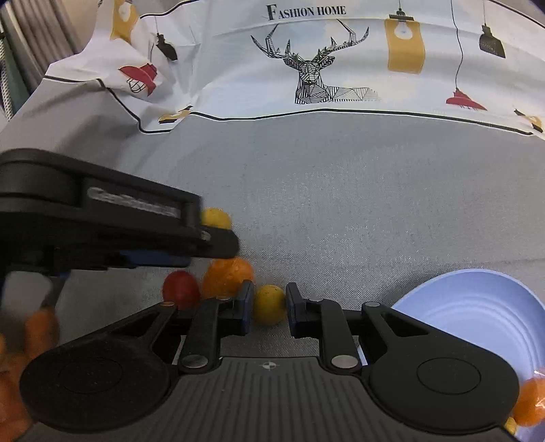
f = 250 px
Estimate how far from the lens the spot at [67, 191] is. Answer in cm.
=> About 5.3 cm from the camera.
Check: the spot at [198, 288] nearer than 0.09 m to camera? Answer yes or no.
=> No.
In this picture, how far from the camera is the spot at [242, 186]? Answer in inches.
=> It's roughly 10.1 in from the lens.
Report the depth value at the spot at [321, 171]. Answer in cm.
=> 24.9 cm, roughly.
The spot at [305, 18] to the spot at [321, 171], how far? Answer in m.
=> 0.289 m or so.
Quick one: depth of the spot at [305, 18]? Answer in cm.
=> The spot at [305, 18] sits about 30.6 cm away.
